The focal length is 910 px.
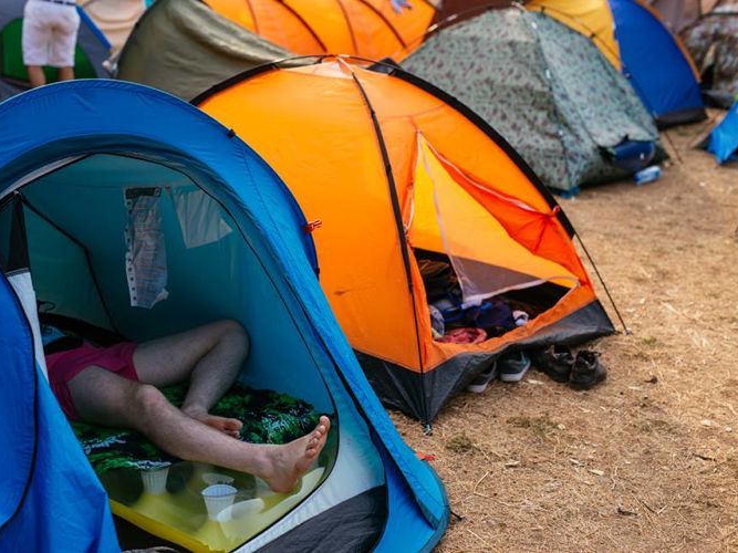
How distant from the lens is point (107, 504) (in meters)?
2.32

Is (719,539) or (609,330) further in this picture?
(609,330)

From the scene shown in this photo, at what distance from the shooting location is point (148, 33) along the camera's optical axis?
6.71m

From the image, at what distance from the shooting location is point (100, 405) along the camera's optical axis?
3.09 meters

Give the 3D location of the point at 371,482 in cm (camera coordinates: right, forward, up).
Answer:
(1, 300, -68)

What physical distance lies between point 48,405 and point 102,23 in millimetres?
7023

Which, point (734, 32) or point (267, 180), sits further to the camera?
point (734, 32)

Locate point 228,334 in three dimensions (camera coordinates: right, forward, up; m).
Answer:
(-0.53, 3.43, -0.22)

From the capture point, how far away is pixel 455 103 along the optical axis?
4365mm

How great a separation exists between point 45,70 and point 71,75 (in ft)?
0.68

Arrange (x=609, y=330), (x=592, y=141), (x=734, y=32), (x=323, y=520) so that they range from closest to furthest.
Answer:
1. (x=323, y=520)
2. (x=609, y=330)
3. (x=592, y=141)
4. (x=734, y=32)

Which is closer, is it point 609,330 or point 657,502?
point 657,502

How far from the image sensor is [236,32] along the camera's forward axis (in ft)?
20.3

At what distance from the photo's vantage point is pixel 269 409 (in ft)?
11.1

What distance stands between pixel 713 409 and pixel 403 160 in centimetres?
173

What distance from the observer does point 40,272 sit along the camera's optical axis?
3.81 m

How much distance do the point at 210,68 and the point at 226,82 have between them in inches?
74.8

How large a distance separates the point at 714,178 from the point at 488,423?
4792mm

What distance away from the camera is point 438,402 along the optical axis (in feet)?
12.3

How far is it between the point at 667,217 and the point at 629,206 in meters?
0.33

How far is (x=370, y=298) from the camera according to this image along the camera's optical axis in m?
3.87

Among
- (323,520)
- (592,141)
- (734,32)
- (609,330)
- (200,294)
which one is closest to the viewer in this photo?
(323,520)

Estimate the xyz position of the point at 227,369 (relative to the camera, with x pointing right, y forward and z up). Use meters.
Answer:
(-0.53, 3.38, -0.35)
